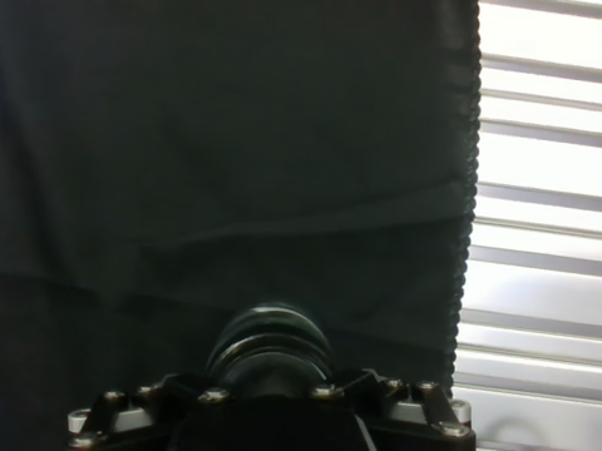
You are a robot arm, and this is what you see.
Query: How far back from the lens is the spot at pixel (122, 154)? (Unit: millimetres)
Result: I'd say 347 millimetres.
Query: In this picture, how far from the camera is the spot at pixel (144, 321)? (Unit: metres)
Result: 0.350 metres, roughly.
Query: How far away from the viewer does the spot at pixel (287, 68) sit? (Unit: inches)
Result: Roughly 13.7 inches.
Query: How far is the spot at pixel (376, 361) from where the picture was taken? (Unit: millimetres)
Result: It's roughly 356 millimetres from the lens.
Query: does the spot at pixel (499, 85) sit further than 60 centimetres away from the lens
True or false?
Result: false
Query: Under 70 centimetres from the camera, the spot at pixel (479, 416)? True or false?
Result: true
